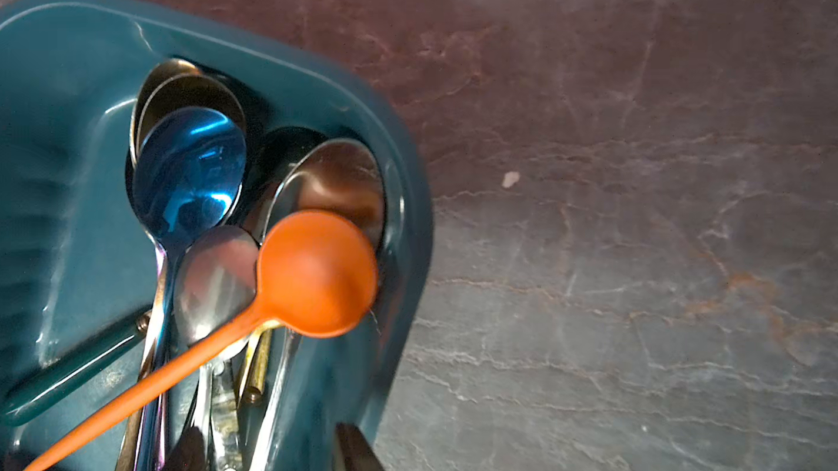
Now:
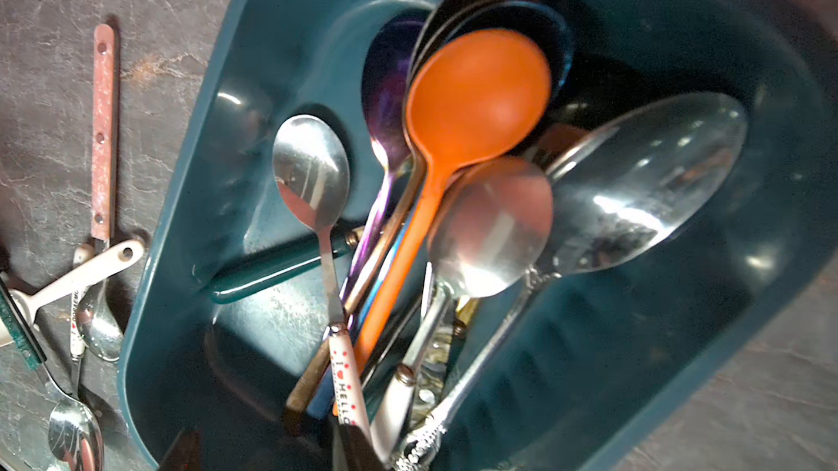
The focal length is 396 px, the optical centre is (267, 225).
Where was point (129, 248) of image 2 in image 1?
out of view
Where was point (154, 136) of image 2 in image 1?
out of view
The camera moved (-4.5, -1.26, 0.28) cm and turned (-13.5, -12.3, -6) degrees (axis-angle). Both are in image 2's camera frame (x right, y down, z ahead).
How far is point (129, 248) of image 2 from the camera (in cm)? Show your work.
Match in image 1: out of view, so can't triangulate
Estimated depth ~ 25.1 cm
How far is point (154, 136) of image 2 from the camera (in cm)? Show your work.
Match in image 1: out of view, so can't triangulate
Estimated depth ~ 22.9 cm
